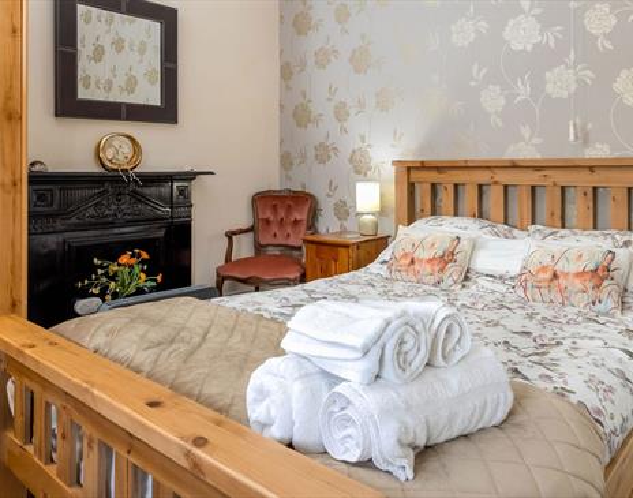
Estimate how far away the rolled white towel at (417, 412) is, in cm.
104.8
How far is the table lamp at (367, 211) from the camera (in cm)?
378.7
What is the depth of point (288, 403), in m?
1.11
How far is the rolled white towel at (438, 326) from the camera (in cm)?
117.5
